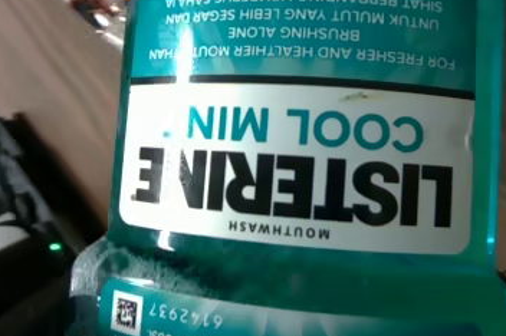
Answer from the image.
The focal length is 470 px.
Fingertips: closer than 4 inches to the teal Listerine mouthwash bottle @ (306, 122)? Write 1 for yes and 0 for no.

1

